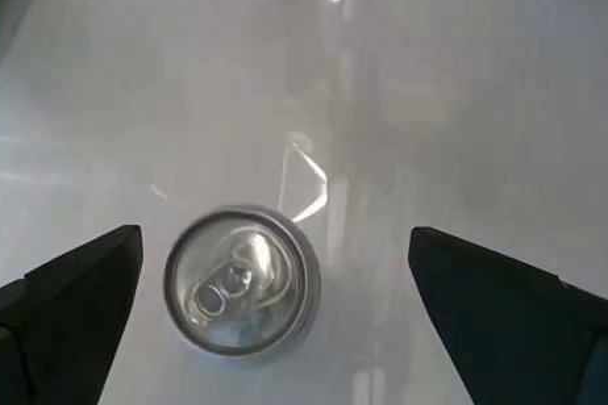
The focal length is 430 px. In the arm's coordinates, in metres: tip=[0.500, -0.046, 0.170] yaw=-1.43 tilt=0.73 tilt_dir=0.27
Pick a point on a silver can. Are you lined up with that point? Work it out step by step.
Silver can: pixel (242, 267)
Spot straight below the gripper: (287, 270)
Offset right in the image ~ -0.015 m
Offset up in the image ~ 0.001 m
Image right, in the arm's axes = (cos(yaw), sin(yaw)) = (cos(-1.43), sin(-1.43)) = (0.140, -0.990)
Image up, in the arm's axes = (-sin(yaw), cos(yaw)) = (0.990, 0.140)
Move = offset right * image right + offset up * image up = -0.015 * (0.140, -0.990) + 0.001 * (0.990, 0.140) = (-0.001, 0.015) m
Goal = tip + move = (0.500, -0.046) + (-0.001, 0.015) = (0.499, -0.031) m
Length of the move = sqrt((-0.001)**2 + 0.015**2) = 0.015 m
Lined up (within 0.02 m)? 0.015 < 0.02, so yes
